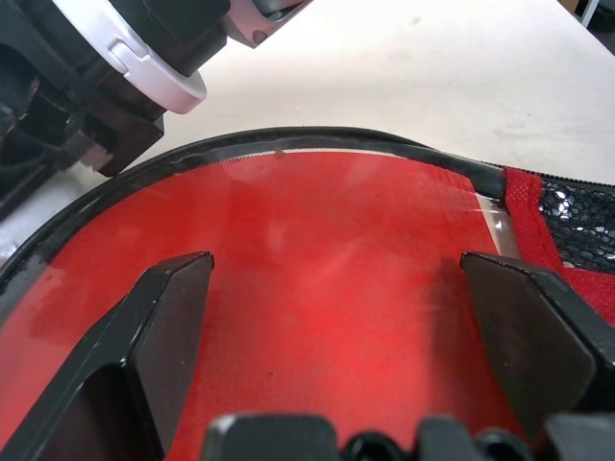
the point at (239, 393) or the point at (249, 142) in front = The point at (239, 393).
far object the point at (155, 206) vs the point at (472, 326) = The point at (155, 206).
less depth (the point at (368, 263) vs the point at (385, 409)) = The point at (385, 409).
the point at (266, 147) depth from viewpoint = 142 mm.
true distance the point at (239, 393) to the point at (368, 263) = 49 mm.
